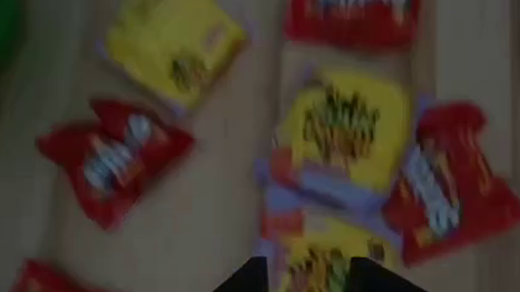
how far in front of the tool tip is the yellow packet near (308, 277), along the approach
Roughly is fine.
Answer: Approx. 85 mm
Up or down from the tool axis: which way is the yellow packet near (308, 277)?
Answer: Down
